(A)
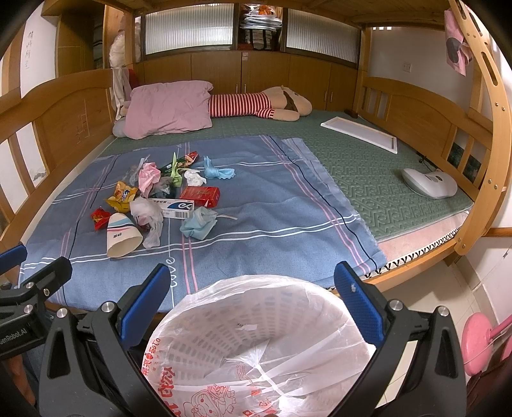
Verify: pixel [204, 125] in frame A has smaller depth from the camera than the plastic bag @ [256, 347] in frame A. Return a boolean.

False

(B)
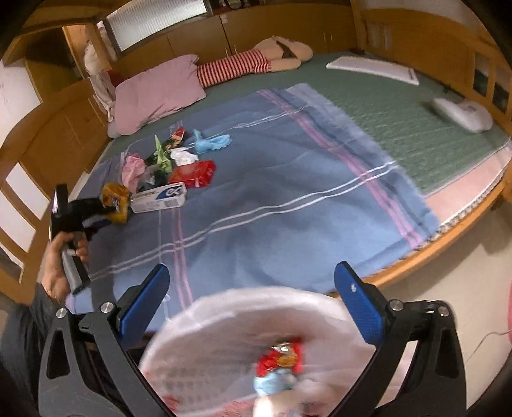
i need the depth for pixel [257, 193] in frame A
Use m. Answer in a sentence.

That's 0.517m.

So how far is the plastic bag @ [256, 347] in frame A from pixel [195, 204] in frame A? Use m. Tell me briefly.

0.368m or so.

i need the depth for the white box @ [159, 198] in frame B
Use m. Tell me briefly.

Around 0.361m.

